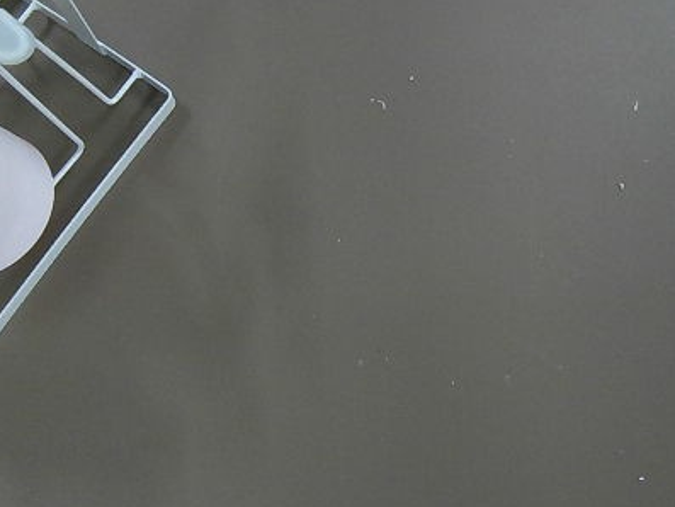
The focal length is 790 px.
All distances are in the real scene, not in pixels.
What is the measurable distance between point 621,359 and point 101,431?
30.5cm

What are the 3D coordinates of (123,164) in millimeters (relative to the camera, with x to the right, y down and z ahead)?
(-128, -54, 477)

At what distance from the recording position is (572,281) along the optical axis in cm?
47.9

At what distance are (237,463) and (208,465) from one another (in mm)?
16

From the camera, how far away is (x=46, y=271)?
46.8cm

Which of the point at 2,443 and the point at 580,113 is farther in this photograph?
the point at 580,113

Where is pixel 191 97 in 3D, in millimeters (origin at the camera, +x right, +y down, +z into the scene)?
(-90, -96, 489)

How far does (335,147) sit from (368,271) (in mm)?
80

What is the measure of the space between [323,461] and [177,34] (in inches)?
10.82

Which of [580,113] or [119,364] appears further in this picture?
[580,113]

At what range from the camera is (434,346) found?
0.469m

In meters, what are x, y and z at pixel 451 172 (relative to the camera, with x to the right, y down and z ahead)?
(0.071, -0.050, 0.487)

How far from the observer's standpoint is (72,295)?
46.7cm

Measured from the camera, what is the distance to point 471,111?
495 mm

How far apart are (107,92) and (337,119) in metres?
0.141

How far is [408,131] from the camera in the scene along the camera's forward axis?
491mm

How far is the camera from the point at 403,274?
0.476 metres

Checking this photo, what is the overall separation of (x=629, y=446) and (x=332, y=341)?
185 millimetres

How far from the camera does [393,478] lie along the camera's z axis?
0.455m

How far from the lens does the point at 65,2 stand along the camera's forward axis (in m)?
0.435
